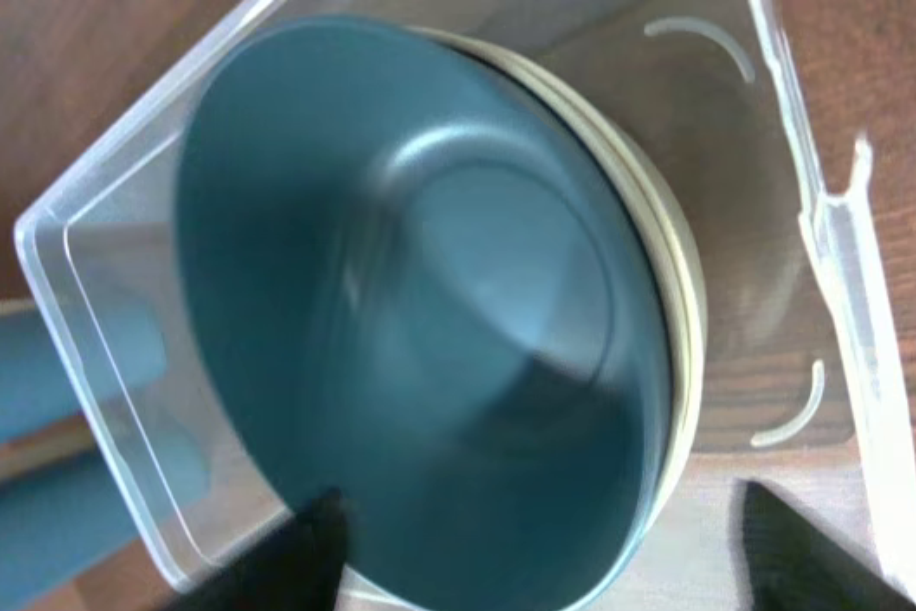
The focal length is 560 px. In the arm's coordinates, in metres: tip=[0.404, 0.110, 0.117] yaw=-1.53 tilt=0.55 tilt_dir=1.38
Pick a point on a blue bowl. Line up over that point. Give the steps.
Blue bowl: at (419, 286)
Going straight down, the gripper lands at: (713, 319)
Gap right in the image ≈ -0.106 m
Gap up in the image ≈ 0.004 m
Image right, in the arm's axes = (cos(yaw), sin(yaw)) = (cos(-1.53), sin(-1.53)) = (0.041, -0.999)
Image up, in the arm's axes = (-sin(yaw), cos(yaw)) = (0.999, 0.041)
Move = gap right · image right + gap up · image up = -0.106 · (0.041, -0.999) + 0.004 · (0.999, 0.041) = (0.000, 0.106) m
New position = tip + move = (0.404, 0.110) + (0.000, 0.106) = (0.404, 0.216) m
Distance to move = √(0.000² + 0.106²) = 0.106 m
Lined up already (within 0.02 m)? 0.106 ≥ 0.02, so no
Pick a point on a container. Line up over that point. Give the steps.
Container: at (681, 66)
Going straight down, the gripper lands at: (713, 319)
Gap right in the image ≈ -0.018 m
Gap up in the image ≈ 0.082 m
Image right, in the arm's axes = (cos(yaw), sin(yaw)) = (cos(-1.53), sin(-1.53)) = (0.041, -0.999)
Image up, in the arm's axes = (-sin(yaw), cos(yaw)) = (0.999, 0.041)
Move = gap right · image right + gap up · image up = -0.018 · (0.041, -0.999) + 0.082 · (0.999, 0.041) = (0.081, 0.021) m
New position = tip + move = (0.404, 0.110) + (0.081, 0.021) = (0.485, 0.131) m
Distance to move = √(0.081² + 0.021²) = 0.084 m
Lined up already (within 0.02 m)? 0.084 ≥ 0.02, so no
